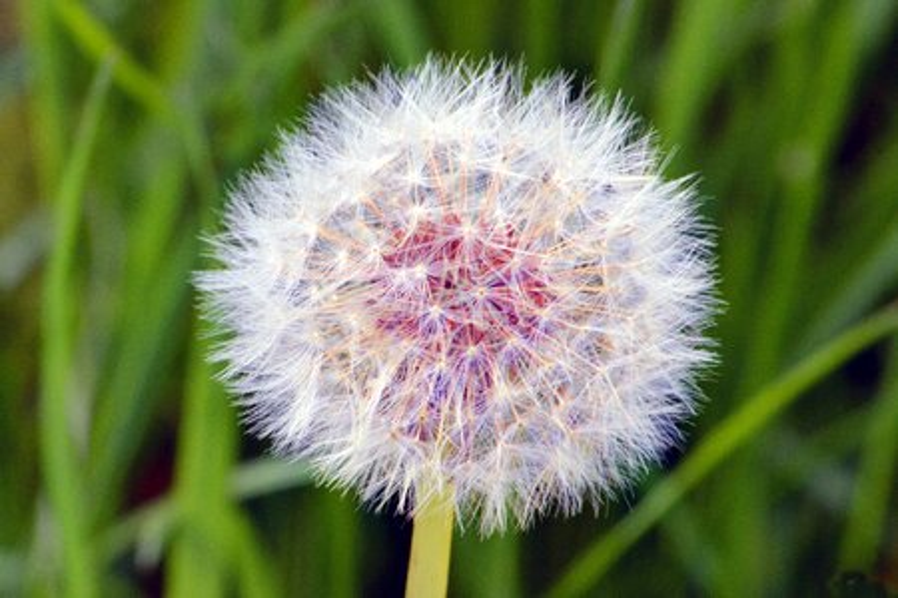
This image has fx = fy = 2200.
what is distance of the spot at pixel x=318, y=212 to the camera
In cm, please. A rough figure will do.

20 cm, roughly.

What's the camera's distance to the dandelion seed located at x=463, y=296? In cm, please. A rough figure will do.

I'd say 18 cm.

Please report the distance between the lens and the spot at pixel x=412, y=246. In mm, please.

That's 187 mm.

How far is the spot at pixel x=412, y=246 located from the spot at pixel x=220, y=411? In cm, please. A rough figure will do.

It comes to 7 cm.

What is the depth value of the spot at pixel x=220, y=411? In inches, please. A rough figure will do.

10 in or so.

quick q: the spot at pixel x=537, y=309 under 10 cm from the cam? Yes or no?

no

